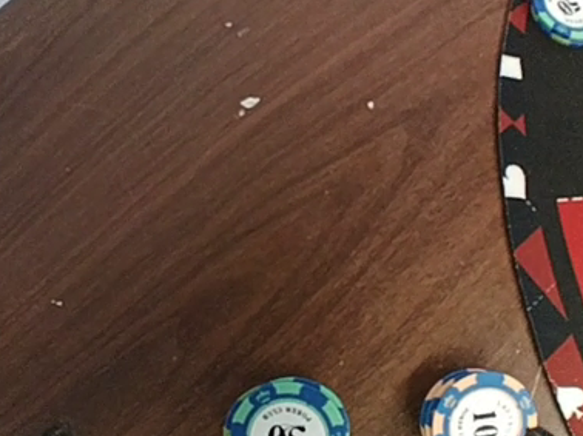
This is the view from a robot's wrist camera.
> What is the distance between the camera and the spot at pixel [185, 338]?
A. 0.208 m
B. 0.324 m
A
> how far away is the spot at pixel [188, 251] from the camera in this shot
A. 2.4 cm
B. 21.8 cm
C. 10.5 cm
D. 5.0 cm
B
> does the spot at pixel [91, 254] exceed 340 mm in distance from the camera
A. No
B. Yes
A
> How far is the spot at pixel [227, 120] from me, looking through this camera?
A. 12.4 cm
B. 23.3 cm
B
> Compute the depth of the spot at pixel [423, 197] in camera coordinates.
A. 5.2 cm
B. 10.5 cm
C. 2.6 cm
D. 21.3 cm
D
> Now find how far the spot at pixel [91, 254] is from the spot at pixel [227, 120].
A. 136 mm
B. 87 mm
B
